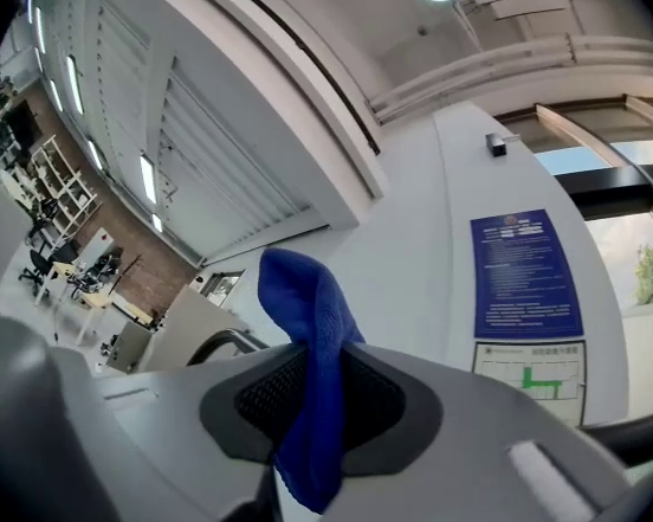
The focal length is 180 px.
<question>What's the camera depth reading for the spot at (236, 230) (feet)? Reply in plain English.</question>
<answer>It's roughly 8.1 ft from the lens.</answer>
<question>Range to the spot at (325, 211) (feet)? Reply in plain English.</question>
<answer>Somewhere near 3.7 ft.</answer>
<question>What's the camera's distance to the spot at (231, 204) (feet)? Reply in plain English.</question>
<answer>Approximately 6.5 ft.</answer>
